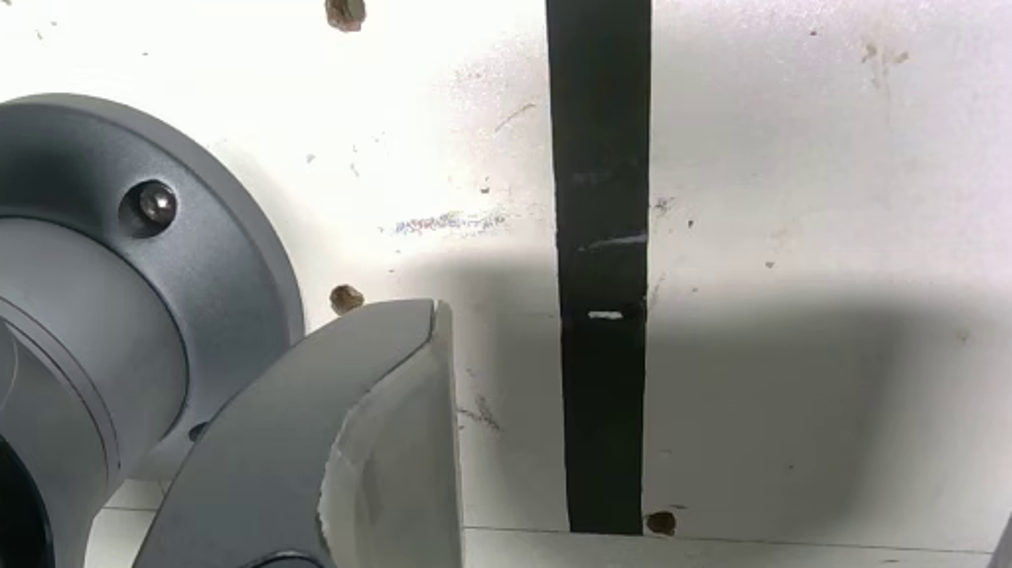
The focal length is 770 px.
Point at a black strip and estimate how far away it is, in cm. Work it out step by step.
Location: (600, 219)
Opposite edges: (555, 223), (648, 224)
Apparent size = sqrt((648 - 555)^2 + (224 - 223)^2) = 93 px
Actual size: about 2.0 cm
Distance from the camera = focal length * actual size / apparent size = 770 * 2.0 / 93 = 16.6 cm
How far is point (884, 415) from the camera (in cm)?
18.2
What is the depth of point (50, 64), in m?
0.173
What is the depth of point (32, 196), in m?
0.167
